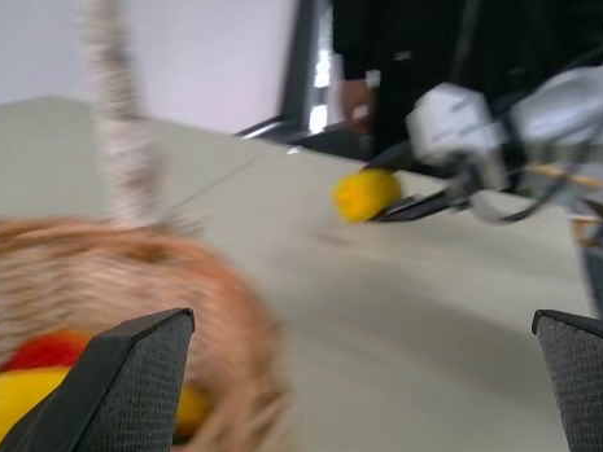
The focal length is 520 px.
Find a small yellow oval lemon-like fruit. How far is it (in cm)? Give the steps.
Location: (365, 192)
Endpoints: (336, 209), (396, 179)
Apparent span = √((396 - 336)² + (209 - 179)²) = 67 px
Real span ≈ 5.9 cm
Depth = focal length × real span / apparent span = 520 × 5.9 / 67 = 45.8 cm
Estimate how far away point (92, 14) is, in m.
0.168
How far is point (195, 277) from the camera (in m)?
0.207
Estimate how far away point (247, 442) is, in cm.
12.2
